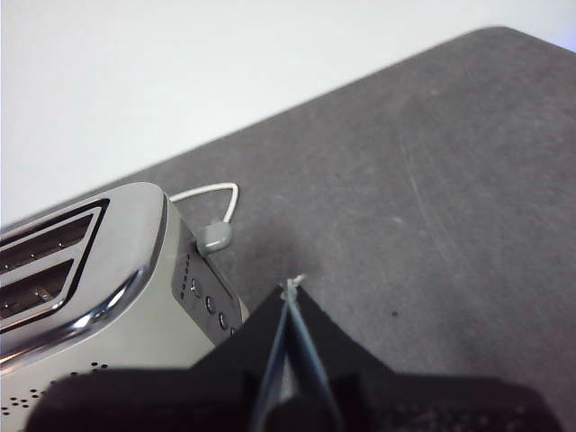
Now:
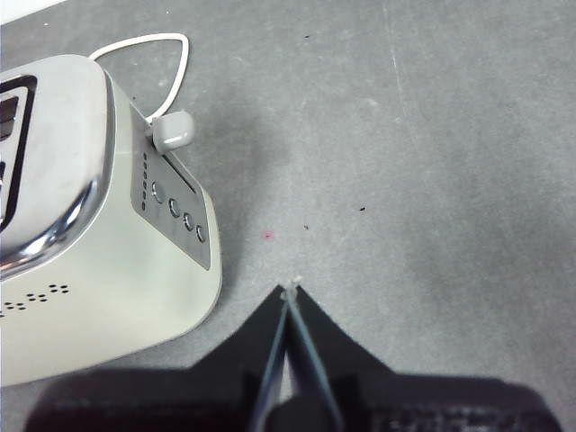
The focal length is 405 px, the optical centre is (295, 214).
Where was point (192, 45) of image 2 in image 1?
[241, 190]
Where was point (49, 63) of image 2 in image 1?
[121, 189]
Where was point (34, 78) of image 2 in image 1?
[108, 200]
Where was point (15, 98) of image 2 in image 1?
[91, 215]
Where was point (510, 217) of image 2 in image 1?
[548, 313]
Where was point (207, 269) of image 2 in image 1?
hidden
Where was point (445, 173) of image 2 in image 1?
[474, 275]
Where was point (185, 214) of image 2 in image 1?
[221, 314]
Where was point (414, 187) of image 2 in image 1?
[444, 291]
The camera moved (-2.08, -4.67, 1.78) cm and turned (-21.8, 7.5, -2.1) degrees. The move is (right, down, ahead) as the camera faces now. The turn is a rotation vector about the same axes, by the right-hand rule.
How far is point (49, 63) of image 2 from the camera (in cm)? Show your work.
Match in image 1: (121, 189)
Lens distortion: small
With the camera's turn undone = (121, 189) rotated by (21.8, -7.5, 2.1) degrees = (33, 4)
Parallax in y = 4 - 63 = -59 px
Pixels from centre = 4 - 214 = -210 px
Depth = (focal length × move down - pixels from centre × move ahead) / parallax = (405 × (-4.67) - (-210) × 1.78) / (-59) = (-1891.35 - (-373.8)) / (-59) = -1517.55 / (-59) = 25.7 cm
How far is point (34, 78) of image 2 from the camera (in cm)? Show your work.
Match in image 1: (108, 200)
Lens distortion: small
With the camera's turn undone = (108, 200) rotated by (21.8, -7.5, 2.1) degrees = (19, 18)
Parallax in y = 18 - 78 = -60 px
Pixels from centre = 18 - 214 = -196 px
Depth = (focal length × move down - pixels from centre × move ahead) / parallax = (405 × (-4.67) - (-196) × 1.78) / (-60) = (-1891.35 - (-348.88)) / (-60) = -1542.47 / (-60) = 25.7 cm
